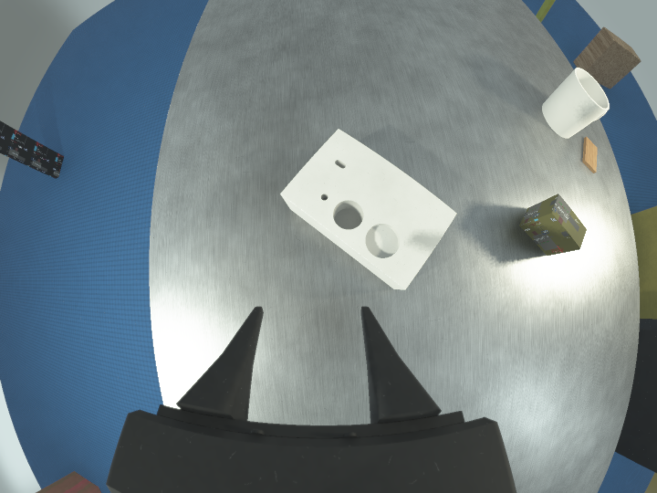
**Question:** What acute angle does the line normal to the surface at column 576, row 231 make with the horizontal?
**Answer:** approximately 90 degrees

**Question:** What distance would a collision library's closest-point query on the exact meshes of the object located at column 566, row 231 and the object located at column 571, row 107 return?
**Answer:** approximately 7.0in

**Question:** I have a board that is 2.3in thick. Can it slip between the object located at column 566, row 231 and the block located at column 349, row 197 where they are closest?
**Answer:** yes

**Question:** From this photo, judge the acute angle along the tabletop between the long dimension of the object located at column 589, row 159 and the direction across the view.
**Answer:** approximately 58 degrees

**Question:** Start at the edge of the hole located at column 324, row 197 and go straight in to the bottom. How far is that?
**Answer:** approximately 0.5in

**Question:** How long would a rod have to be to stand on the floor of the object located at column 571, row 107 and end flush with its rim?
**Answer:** approximately 4.0in

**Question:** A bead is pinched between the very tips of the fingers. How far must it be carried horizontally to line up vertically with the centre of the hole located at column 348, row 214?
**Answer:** approximately 3.2in

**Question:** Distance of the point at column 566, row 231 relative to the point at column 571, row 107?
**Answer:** approximately 8.5in

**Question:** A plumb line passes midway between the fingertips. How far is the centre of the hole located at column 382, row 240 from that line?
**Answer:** approximately 3.0in

